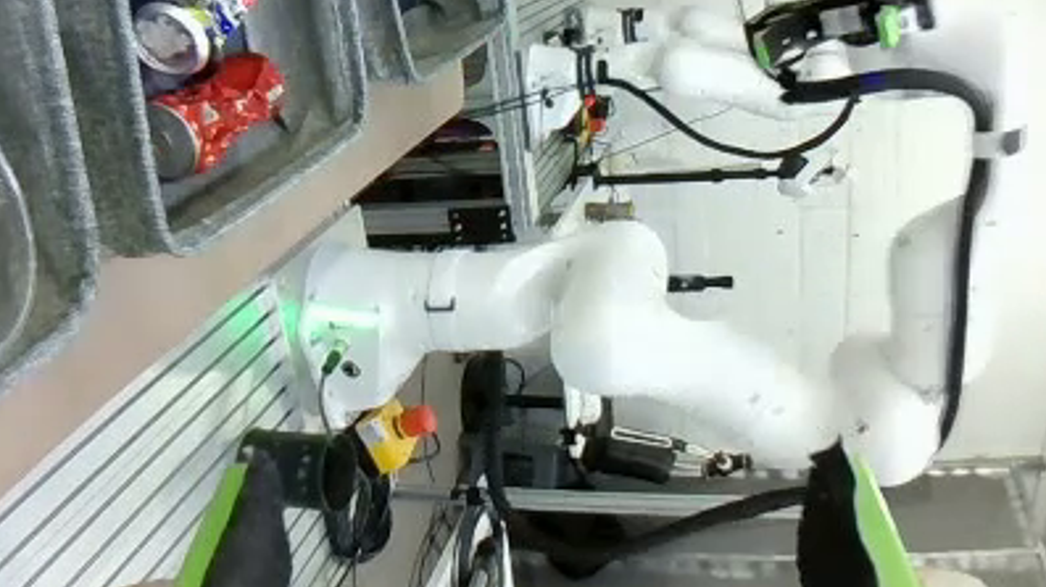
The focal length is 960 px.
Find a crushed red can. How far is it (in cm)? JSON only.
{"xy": [196, 122], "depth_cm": 53.5}
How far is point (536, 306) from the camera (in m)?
1.006
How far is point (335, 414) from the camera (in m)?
1.093
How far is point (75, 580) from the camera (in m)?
0.674
